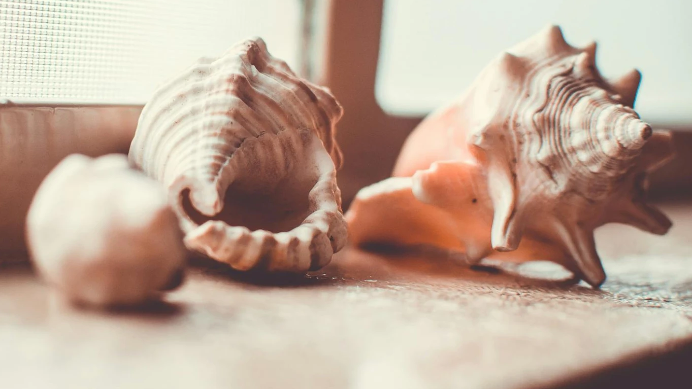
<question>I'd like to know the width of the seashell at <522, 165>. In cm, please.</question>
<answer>6.7 cm</answer>
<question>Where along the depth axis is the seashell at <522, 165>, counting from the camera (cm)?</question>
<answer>27.5 cm</answer>
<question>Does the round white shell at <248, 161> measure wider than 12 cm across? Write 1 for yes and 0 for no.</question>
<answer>0</answer>
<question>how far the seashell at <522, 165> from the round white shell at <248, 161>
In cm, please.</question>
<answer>7.5 cm</answer>
